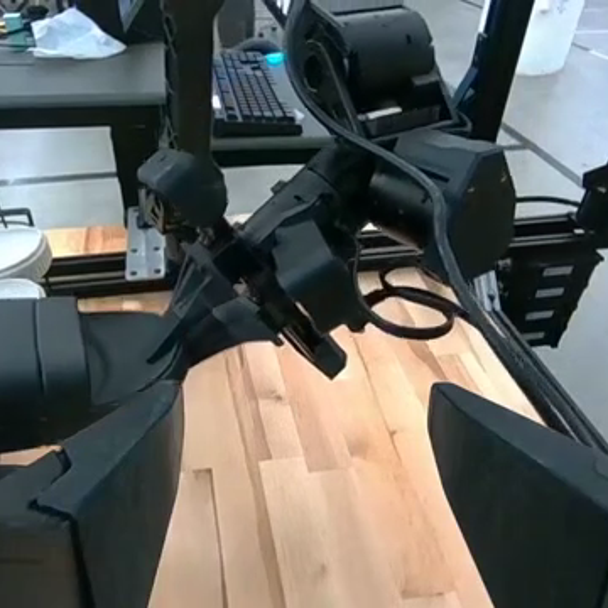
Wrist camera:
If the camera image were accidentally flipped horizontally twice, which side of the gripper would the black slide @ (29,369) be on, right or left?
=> Left.
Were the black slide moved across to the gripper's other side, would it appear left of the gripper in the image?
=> No.
